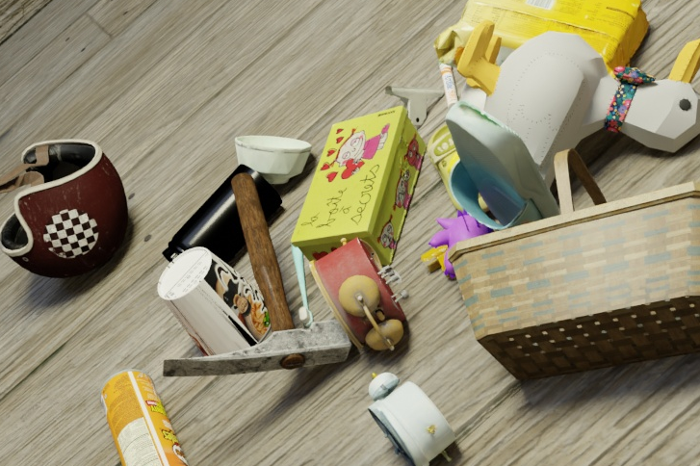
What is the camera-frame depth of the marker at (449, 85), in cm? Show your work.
Edges: (443, 63), (452, 106)
Actual size across the line of sight ≈ 6.5 cm
Size in pixels = sqrt((452 - 443)^2 + (106 - 63)^2) = 44 px
Focal length ≈ 880 px
Depth = focal length * actual size / size in pixels = 880 * 6.5 / 44 = 130.0 cm
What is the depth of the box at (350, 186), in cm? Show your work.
Edges: (364, 115), (318, 258)
Actual size across the line of sight ≈ 20.0 cm
Size in pixels = sqrt((364 - 318)^2 + (258 - 115)^2) = 150 px
Depth = focal length * actual size / size in pixels = 880 * 20.0 / 150 = 117.3 cm
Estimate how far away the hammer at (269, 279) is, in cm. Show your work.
Edges: (243, 172), (243, 373)
Actual size across the line of sight ≈ 25.0 cm
Size in pixels = 373 - 172 = 201 px
Depth = focal length * actual size / size in pixels = 880 * 25.0 / 201 = 109.5 cm
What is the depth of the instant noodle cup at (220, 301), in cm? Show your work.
Edges: (178, 254), (252, 346)
Actual size across the line of sight ≈ 15.5 cm
Size in pixels = sqrt((252 - 178)^2 + (346 - 254)^2) = 118 px
Depth = focal length * actual size / size in pixels = 880 * 15.5 / 118 = 115.6 cm
